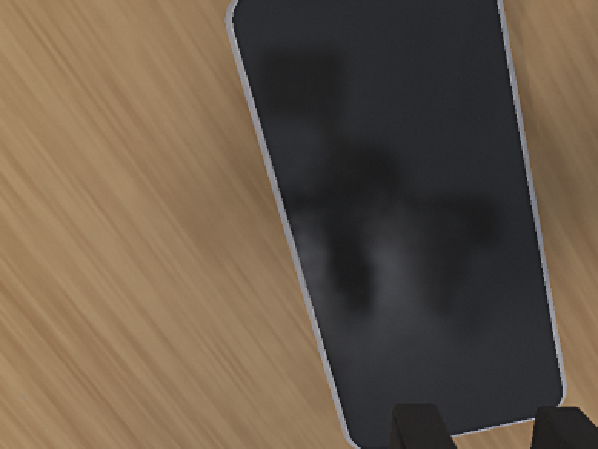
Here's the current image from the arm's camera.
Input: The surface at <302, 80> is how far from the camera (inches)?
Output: Roughly 5.6 in.
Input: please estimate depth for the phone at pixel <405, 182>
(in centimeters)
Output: About 14.8 cm.
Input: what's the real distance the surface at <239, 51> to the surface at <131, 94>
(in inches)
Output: My estimate is 1.4 in.
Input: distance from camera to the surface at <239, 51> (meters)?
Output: Around 0.139 m.
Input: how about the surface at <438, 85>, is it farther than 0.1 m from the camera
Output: Yes
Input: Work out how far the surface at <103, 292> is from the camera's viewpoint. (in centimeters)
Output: Somewhere near 16.5 cm.
